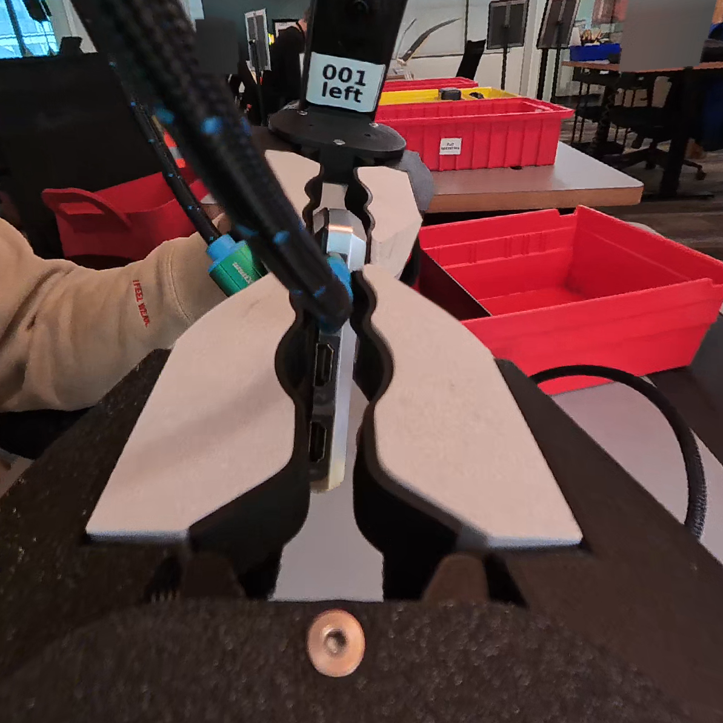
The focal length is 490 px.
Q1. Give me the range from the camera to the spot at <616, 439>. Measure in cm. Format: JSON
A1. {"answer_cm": 41.4}

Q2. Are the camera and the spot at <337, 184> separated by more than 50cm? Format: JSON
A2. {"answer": false}

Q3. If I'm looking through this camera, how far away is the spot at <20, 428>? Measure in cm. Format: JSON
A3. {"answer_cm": 40.6}

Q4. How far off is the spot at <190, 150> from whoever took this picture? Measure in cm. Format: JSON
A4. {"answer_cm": 5.8}

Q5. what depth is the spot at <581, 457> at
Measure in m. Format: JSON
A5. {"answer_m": 0.079}

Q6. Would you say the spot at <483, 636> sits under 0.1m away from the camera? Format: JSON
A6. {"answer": true}

